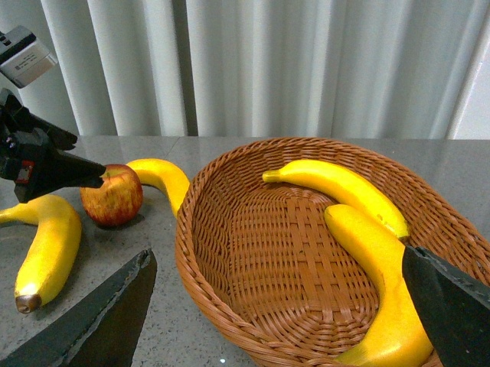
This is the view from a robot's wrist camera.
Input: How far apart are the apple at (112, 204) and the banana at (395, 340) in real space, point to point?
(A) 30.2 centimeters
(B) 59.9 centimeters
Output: A
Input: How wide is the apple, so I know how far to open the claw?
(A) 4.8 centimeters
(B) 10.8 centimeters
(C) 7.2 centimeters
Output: C
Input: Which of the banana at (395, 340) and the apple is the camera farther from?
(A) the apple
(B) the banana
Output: A
